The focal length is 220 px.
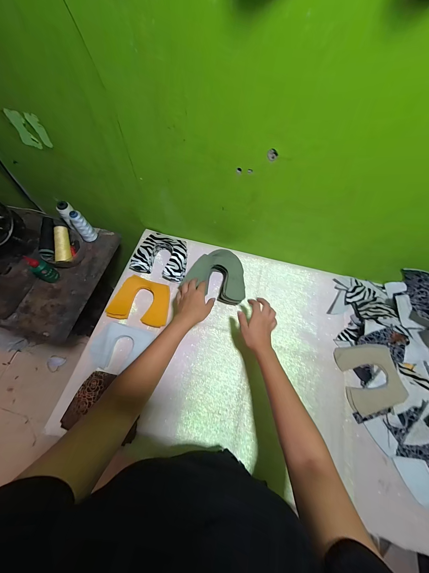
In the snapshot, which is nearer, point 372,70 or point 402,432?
point 372,70

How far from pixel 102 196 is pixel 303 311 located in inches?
29.27

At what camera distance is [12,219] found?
0.622 metres

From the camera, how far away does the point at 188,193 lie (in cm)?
58.3

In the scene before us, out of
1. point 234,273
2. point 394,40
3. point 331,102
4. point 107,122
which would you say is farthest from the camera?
point 234,273

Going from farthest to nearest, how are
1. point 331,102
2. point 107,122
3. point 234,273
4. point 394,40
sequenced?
point 234,273 > point 107,122 > point 331,102 > point 394,40

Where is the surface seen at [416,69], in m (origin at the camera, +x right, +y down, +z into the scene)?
(0.271, -0.289, 0.292)

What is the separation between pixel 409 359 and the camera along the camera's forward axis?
57.2cm

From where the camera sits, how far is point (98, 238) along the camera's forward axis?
75.0 cm

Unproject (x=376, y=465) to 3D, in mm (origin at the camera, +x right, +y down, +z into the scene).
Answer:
(371, 410, 501)

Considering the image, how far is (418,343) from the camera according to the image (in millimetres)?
579

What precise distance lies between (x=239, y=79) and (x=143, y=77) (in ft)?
0.546

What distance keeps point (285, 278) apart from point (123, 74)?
23.69 inches

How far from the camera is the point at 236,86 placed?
0.360 m

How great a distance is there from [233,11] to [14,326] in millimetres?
833

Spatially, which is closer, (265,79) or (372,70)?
(372,70)

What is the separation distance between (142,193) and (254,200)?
31.8 centimetres

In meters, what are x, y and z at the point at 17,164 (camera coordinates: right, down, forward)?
(-0.608, -0.377, 0.672)

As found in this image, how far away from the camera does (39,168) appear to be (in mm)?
691

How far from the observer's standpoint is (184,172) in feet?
1.750

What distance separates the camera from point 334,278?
693 mm

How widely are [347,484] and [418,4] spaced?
0.798 meters
